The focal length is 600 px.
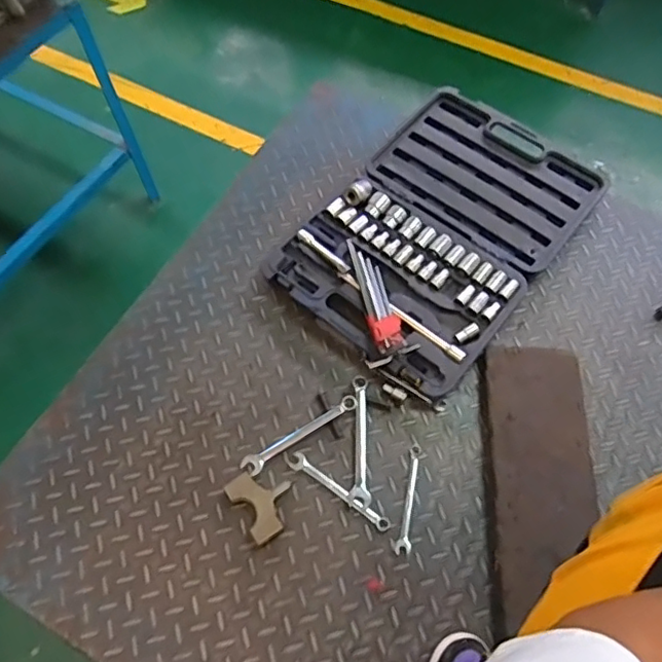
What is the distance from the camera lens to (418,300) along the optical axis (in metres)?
0.975

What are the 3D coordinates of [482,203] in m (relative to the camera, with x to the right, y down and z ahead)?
(0.275, -0.232, 1.087)

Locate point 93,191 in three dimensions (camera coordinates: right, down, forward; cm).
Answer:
(-66.0, -38.6, 166.1)

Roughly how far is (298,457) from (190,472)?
0.160m

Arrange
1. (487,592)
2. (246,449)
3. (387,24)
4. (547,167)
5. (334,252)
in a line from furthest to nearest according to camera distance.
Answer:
(387,24) > (547,167) > (334,252) > (246,449) > (487,592)

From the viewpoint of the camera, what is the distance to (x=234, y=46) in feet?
7.795

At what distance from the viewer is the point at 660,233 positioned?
1.086 metres

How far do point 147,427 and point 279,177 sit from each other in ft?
1.747

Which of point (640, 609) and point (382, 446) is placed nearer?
point (640, 609)

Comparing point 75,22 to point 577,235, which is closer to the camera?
point 577,235

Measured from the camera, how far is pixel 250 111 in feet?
7.457

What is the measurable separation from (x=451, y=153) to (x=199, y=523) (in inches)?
31.42

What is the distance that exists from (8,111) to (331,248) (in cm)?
167.6

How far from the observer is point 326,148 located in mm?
1178

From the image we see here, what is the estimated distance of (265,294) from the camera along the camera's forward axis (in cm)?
102.3

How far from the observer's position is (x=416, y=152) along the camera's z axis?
113.5 cm

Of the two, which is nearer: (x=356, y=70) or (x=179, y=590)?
(x=179, y=590)

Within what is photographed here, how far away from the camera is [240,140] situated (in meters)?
2.192

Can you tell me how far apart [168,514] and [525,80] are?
2232mm

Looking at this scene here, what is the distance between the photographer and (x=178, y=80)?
240.1 centimetres

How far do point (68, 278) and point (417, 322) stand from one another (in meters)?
1.370

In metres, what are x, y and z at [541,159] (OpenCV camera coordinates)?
(0.393, -0.320, 1.119)

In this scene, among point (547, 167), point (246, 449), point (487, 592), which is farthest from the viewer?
point (547, 167)
